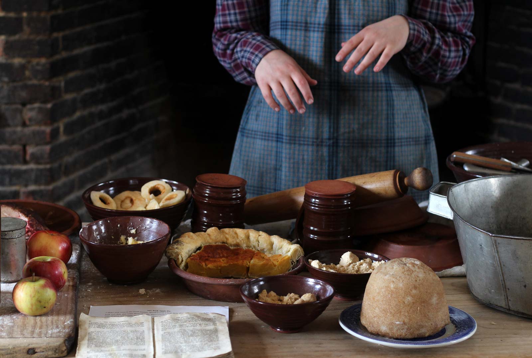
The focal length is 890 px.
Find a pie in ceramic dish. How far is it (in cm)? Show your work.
Pixel: (234, 253)
Endpoints: (166, 251), (302, 255)
Size in pixels = √((302 − 166)² + (255 − 251)²) = 136 px
Real size ≈ 23.1 cm
Distance from the camera = focal length × real size / size in pixels = 890 × 23.1 / 136 = 151.2 cm
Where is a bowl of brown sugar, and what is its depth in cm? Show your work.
Pixel: (287, 300)
Endpoints: (242, 297), (330, 300)
Size in pixels = √((330 − 242)² + (300 − 297)²) = 88 px
Real size ≈ 13.4 cm
Distance from the camera = focal length × real size / size in pixels = 890 × 13.4 / 88 = 135.5 cm
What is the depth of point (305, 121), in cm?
205.4
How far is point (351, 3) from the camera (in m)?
1.978
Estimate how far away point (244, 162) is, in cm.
214.5
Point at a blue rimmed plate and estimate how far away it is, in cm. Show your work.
Pixel: (438, 339)
Endpoints: (340, 325), (474, 332)
Size in pixels = √((474 − 340)² + (332 − 325)²) = 134 px
Real size ≈ 19.9 cm
Distance from the camera = focal length × real size / size in pixels = 890 × 19.9 / 134 = 132.2 cm
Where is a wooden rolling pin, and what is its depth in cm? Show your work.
Pixel: (363, 195)
Endpoints: (243, 212), (432, 176)
Size in pixels = √((432 − 243)² + (212 − 176)²) = 192 px
Real size ≈ 35.0 cm
Distance from the camera = focal length × real size / size in pixels = 890 × 35.0 / 192 = 162.2 cm
